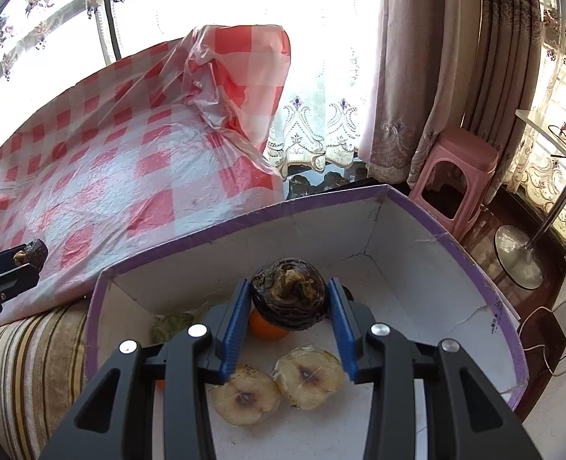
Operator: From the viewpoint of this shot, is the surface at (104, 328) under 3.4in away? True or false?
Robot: false
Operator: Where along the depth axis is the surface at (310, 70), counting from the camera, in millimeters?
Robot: I'd estimate 788mm.
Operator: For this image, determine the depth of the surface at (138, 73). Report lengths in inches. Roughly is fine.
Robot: Maybe 18in.
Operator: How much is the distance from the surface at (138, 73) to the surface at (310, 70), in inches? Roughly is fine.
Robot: About 25in apart.
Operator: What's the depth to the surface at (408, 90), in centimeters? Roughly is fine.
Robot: 70cm or so.
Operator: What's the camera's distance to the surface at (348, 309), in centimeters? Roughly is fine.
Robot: Estimated at 9cm.
